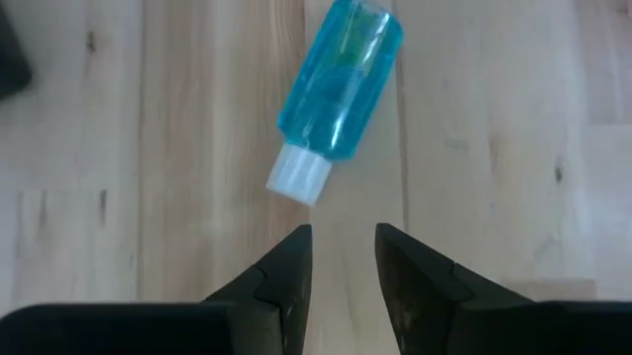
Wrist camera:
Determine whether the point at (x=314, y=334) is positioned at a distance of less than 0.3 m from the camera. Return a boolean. true
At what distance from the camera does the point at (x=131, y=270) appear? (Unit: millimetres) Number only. 143
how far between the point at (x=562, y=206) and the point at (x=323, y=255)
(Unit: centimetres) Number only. 11.7
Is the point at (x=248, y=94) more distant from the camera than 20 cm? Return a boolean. false
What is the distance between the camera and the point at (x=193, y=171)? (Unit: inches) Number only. 5.8
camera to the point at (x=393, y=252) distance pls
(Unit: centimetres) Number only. 8.7
